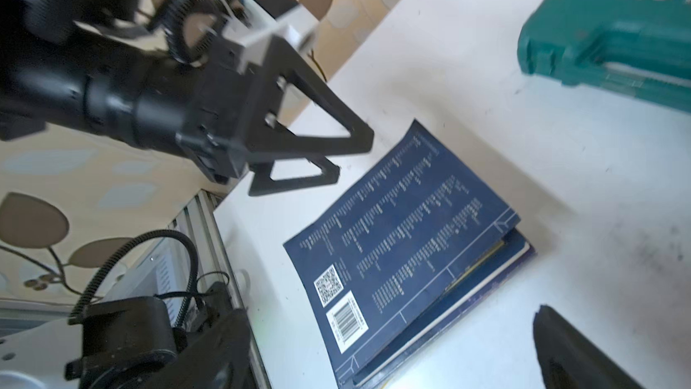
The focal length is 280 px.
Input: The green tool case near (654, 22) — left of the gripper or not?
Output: no
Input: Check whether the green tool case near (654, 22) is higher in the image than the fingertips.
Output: yes
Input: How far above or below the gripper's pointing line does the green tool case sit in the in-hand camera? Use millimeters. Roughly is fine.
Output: up: 84 millimetres
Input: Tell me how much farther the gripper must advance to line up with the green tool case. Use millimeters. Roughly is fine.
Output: 208 millimetres
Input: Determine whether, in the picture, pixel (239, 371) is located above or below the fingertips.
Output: below
